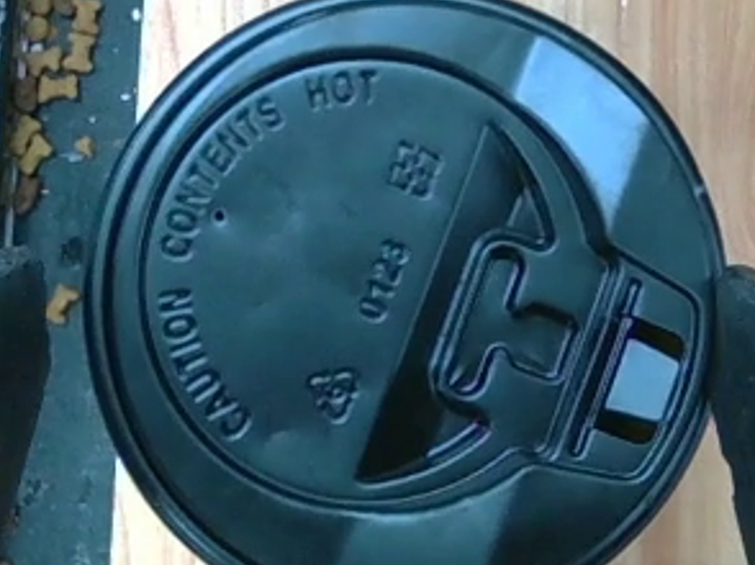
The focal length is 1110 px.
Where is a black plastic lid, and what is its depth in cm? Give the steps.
Position in the image: (409, 260)
Opposite edges: (92, 270), (707, 343)
Span in the image = √((707 − 92)² + (343 − 270)²) = 619 px
Real span ≈ 8.0 cm
Distance = focal length × real span ÷ span in the image = 1110 × 8.0 ÷ 619 = 14.3 cm
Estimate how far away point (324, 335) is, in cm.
14.2
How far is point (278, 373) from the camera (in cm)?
14.1
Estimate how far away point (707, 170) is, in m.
0.27
